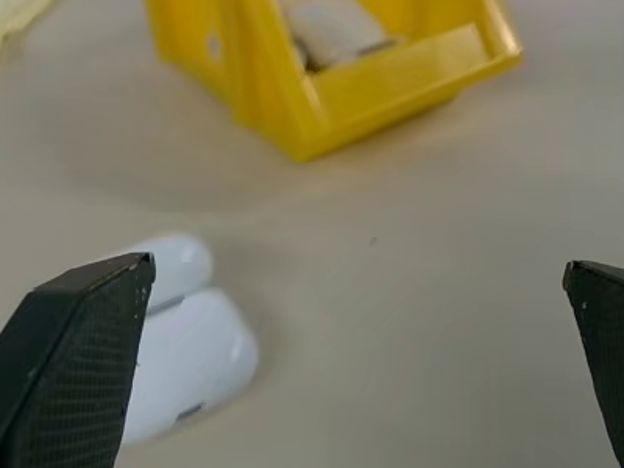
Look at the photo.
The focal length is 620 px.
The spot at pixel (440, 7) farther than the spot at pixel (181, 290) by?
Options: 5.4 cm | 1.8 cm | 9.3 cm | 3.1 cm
9.3 cm
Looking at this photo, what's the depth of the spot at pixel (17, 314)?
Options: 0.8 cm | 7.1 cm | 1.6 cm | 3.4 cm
7.1 cm
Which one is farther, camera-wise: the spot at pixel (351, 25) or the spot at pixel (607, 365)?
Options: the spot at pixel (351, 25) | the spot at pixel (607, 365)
the spot at pixel (351, 25)
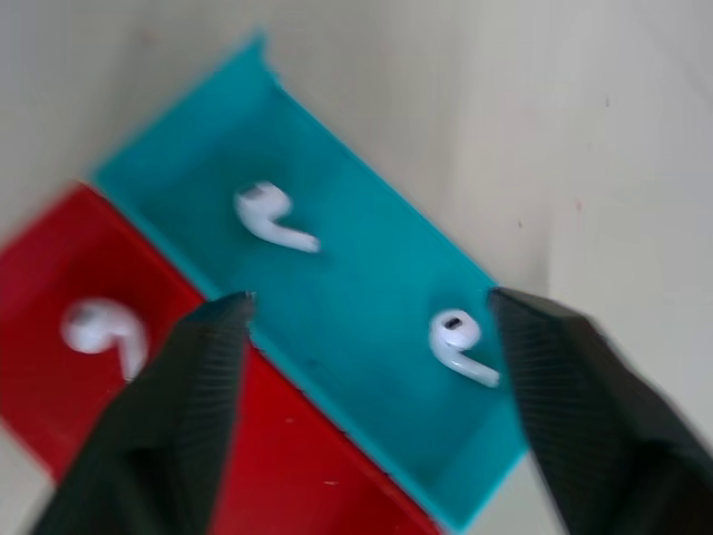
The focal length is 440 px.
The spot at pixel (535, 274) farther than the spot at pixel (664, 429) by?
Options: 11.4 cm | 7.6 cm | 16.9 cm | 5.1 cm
11.4 cm
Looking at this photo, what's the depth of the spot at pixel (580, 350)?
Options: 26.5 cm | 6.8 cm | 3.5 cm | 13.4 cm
6.8 cm
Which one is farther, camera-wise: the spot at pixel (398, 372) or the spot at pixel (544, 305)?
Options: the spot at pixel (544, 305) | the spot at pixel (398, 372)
the spot at pixel (398, 372)
